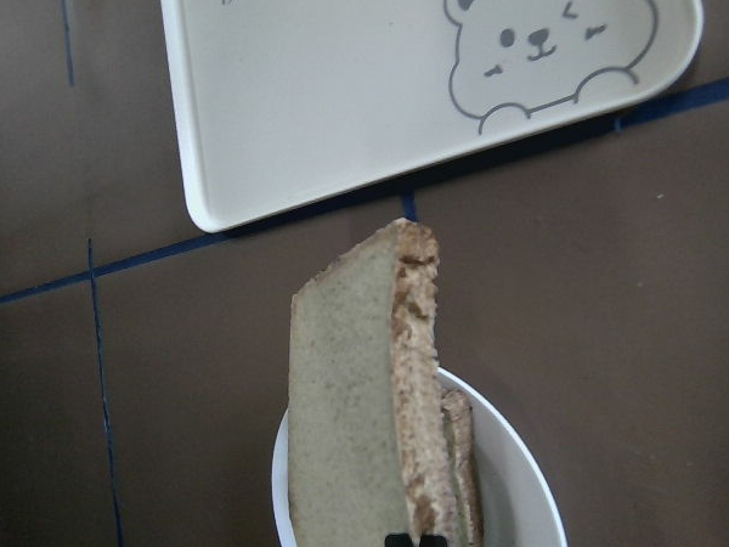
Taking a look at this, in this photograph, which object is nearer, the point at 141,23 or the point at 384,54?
the point at 384,54

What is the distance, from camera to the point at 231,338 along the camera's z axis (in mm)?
458

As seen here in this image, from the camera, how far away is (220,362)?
1.531ft

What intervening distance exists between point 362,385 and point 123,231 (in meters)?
0.48

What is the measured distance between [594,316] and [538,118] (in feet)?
0.35

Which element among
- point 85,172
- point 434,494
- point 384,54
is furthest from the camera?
point 85,172

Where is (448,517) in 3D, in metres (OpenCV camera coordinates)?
(0.021, 0.062, 0.144)

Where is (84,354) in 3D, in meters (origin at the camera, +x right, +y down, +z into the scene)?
(-0.301, 0.087, 0.606)

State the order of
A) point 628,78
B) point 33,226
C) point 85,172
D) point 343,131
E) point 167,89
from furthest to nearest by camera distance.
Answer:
point 33,226 > point 85,172 > point 167,89 > point 343,131 > point 628,78

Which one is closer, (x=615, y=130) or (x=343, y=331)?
(x=343, y=331)

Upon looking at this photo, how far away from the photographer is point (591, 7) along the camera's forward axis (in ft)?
0.93

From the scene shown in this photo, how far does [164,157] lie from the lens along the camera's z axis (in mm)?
517

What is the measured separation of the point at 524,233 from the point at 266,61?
253 millimetres

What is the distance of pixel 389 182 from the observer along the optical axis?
1.186ft

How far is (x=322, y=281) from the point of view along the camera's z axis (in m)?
0.17

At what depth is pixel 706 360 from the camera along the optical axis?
0.26 m

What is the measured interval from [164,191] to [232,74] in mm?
128

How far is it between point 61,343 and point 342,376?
590mm

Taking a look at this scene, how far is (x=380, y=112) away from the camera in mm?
365

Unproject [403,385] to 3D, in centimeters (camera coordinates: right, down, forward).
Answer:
(1.0, 2.9, 14.6)

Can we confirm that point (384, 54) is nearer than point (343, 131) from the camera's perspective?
Yes

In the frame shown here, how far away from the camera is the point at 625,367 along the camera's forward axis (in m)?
0.28

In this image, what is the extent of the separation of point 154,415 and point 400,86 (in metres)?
0.37
